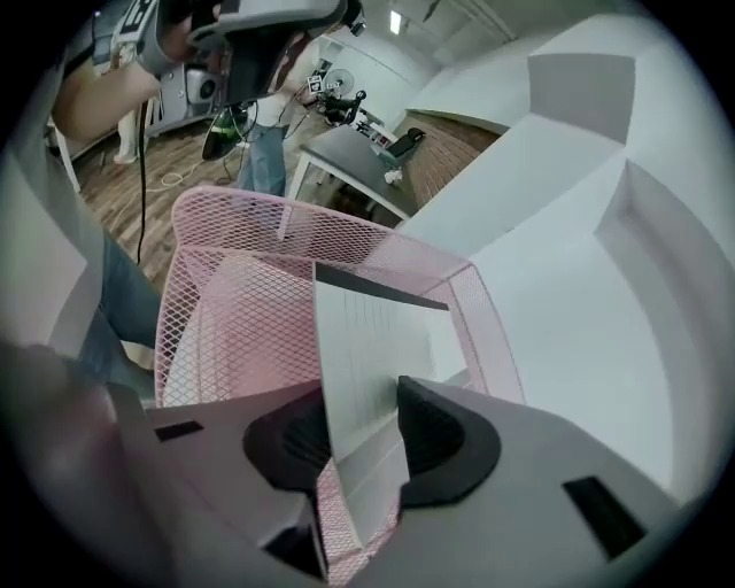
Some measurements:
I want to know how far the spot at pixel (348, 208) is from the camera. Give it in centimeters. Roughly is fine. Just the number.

199

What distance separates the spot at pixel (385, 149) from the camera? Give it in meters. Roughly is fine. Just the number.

1.43

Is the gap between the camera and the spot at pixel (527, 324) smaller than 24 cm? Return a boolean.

False

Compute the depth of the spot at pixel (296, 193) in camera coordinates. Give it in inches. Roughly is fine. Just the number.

37

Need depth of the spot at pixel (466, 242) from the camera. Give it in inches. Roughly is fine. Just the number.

17

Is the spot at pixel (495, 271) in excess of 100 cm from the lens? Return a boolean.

False

